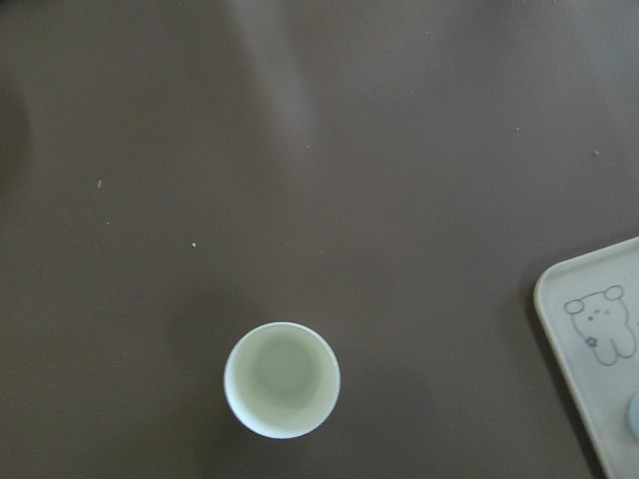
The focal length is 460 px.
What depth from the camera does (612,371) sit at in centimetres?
40.8

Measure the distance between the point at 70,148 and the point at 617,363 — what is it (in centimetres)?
52.6

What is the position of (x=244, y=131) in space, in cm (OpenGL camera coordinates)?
(-7.0, 10.3, -43.2)

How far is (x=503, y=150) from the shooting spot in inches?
17.47

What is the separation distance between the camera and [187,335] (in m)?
0.395

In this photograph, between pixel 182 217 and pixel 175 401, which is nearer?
pixel 175 401

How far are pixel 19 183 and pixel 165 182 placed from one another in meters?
0.127

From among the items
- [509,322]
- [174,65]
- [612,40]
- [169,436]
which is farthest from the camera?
[612,40]

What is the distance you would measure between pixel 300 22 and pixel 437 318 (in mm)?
313

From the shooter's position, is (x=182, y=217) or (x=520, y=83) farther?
(x=520, y=83)

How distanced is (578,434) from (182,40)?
50.7 cm

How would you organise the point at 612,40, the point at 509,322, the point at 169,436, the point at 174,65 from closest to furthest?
the point at 169,436
the point at 509,322
the point at 174,65
the point at 612,40

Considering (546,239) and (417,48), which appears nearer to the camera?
(546,239)

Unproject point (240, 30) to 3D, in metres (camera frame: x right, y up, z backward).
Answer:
(-0.078, 0.206, -0.451)

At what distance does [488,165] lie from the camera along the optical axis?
1.444 feet

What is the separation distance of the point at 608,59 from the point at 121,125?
1.588 ft

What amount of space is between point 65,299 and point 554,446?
43.5 cm

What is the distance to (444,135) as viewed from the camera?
44.3cm

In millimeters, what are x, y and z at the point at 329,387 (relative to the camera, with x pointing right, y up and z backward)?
(7, -103, -330)

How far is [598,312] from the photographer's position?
418 millimetres

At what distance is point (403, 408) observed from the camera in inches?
15.50

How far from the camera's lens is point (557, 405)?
401 mm

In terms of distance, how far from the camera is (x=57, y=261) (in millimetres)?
400
